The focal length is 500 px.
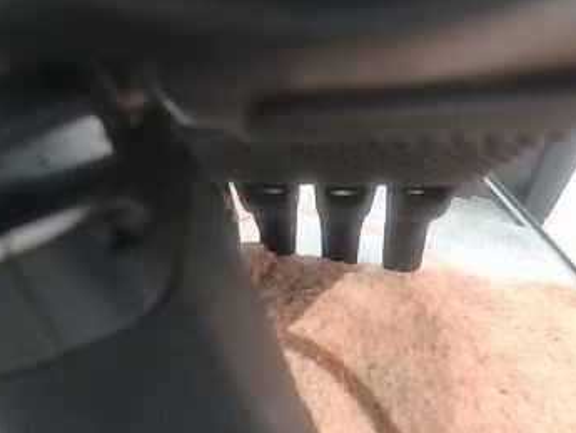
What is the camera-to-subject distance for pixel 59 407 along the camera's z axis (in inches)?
2.19

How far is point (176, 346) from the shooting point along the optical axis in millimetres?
58

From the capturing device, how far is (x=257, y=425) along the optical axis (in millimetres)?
65

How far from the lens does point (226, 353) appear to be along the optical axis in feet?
0.202

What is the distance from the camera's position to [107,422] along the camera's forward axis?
0.057 metres

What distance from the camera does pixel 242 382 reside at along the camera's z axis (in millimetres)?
63

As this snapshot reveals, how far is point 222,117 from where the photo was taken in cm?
5.9

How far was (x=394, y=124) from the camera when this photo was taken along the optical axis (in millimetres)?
59

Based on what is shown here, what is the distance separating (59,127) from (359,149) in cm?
3.5

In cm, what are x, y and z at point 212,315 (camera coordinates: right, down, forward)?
(-0.9, 1.2, 6.0)

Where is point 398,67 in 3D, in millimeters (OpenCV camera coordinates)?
(11, -15, 54)

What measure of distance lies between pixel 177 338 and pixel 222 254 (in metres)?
0.012

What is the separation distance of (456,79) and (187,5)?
0.089 feet

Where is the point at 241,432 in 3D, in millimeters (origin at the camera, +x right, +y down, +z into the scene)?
(-6, 28, 63)

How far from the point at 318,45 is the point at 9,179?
34 mm

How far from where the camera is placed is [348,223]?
6.48 inches
